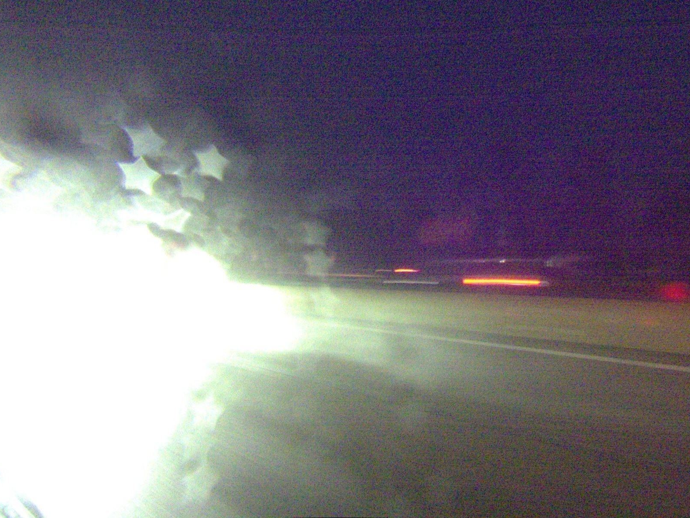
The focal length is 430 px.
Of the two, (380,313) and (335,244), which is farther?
(335,244)

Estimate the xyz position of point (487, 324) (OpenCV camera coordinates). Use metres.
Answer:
(2.99, 1.34, 9.03)

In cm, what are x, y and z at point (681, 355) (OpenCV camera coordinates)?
(523, 145, 674)

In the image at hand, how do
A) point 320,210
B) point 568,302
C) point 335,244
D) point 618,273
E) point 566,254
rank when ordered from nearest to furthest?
point 320,210
point 568,302
point 566,254
point 618,273
point 335,244

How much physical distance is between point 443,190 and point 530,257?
274 inches

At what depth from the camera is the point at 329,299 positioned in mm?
12302

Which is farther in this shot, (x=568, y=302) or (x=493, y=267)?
(x=493, y=267)

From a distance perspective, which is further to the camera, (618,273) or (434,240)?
(618,273)

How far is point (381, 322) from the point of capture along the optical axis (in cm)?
1083

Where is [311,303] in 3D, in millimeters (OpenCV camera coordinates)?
(-1000, 1278, 12741)

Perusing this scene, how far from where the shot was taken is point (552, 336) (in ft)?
26.7

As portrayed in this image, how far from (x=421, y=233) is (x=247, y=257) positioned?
52802 millimetres

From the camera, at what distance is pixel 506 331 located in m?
8.70

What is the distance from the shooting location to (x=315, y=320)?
11400 mm

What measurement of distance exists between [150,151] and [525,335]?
8356mm

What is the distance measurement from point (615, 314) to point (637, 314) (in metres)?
0.31

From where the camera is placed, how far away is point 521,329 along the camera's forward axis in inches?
336

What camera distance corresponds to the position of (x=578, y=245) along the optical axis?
25960 mm

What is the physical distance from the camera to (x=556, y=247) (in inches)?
629

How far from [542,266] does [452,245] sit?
257 inches

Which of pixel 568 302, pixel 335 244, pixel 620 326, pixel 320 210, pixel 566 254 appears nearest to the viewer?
pixel 320 210

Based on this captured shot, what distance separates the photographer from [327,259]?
7137 centimetres

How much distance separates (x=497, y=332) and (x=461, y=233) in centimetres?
336
